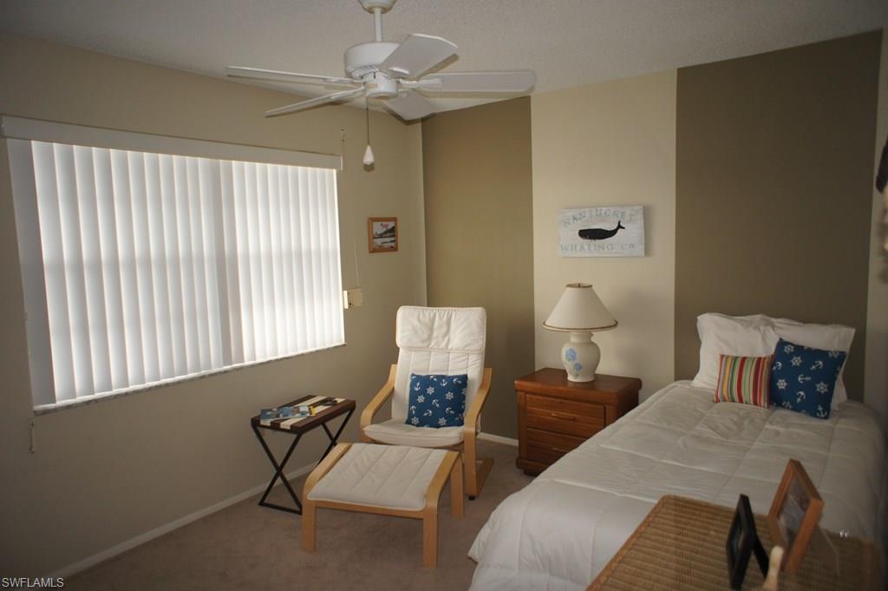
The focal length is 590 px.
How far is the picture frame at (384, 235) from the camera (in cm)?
433.9
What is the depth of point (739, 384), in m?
2.884
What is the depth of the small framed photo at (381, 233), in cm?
433.9
